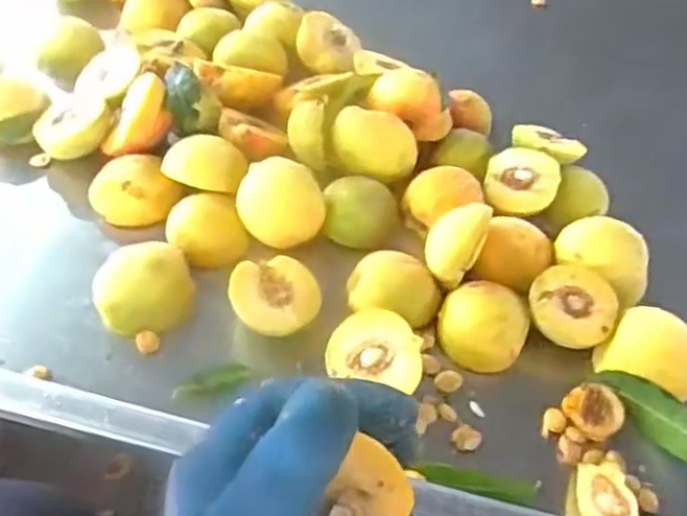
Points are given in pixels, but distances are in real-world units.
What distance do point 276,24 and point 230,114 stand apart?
0.416 ft

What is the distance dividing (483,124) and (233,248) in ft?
0.757

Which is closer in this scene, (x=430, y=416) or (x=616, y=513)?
(x=616, y=513)

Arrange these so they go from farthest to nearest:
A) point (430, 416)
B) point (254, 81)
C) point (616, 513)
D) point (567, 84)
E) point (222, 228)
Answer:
point (567, 84) > point (254, 81) > point (222, 228) > point (430, 416) > point (616, 513)

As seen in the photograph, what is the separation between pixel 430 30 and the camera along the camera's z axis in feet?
2.358

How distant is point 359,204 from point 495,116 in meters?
0.181

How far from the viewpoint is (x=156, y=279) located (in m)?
0.471

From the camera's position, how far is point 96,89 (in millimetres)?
570

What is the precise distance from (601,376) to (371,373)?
0.488ft

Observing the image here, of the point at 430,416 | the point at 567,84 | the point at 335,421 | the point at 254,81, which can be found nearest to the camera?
the point at 335,421

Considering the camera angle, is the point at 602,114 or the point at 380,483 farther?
the point at 602,114

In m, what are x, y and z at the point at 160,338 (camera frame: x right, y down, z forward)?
(-0.118, 0.052, 0.467)

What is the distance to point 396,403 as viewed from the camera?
29.8 cm

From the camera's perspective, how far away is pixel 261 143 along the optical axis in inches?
21.42

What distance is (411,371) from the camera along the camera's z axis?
1.398ft

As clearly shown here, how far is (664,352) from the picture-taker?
1.509 ft

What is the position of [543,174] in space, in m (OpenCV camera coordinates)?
(0.147, -0.061, 0.540)

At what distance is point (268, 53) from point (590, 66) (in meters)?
0.279

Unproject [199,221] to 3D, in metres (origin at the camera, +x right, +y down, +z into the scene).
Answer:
(-0.099, -0.025, 0.503)

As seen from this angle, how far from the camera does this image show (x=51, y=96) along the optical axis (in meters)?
0.580

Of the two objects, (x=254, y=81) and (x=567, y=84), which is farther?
(x=567, y=84)

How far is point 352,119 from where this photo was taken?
0.524 meters

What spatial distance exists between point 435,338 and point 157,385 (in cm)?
18.1
